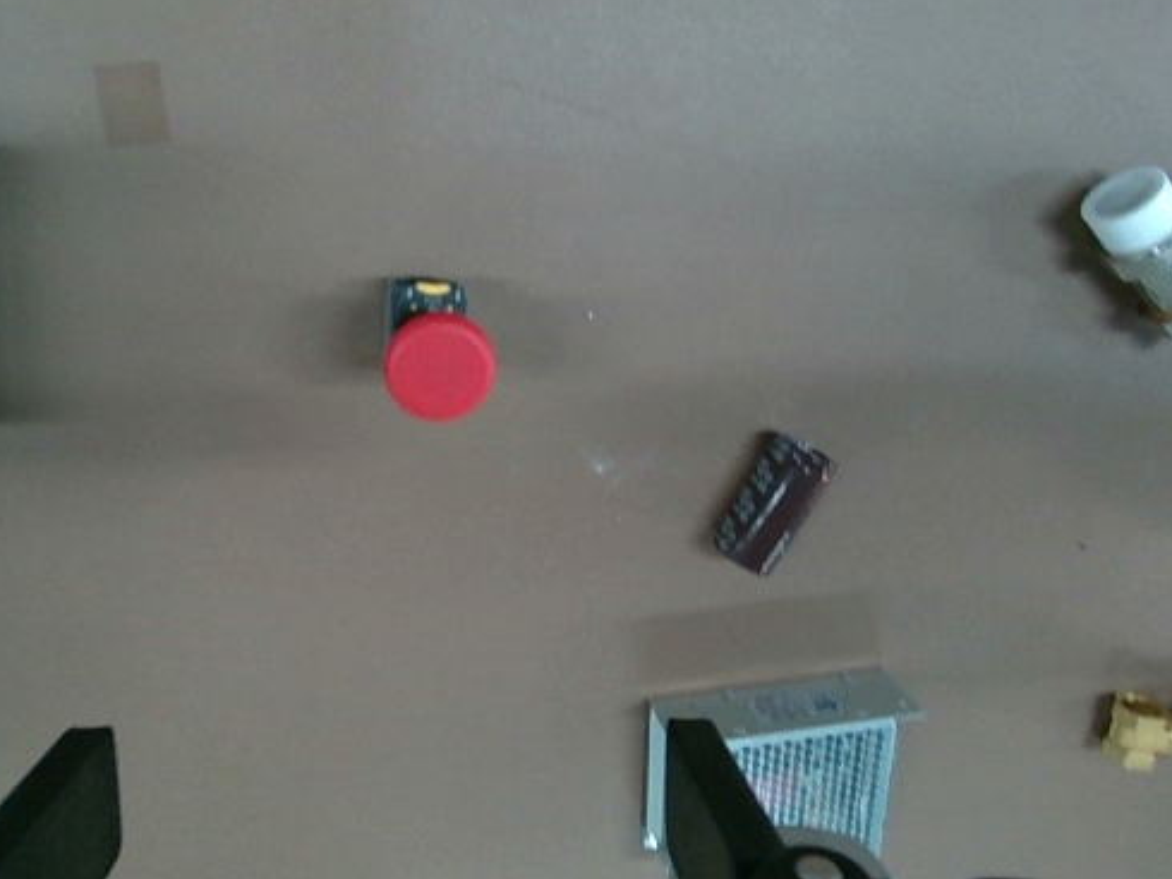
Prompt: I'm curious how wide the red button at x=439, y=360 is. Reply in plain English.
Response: The red button at x=439, y=360 is roughly 3.7 cm across.

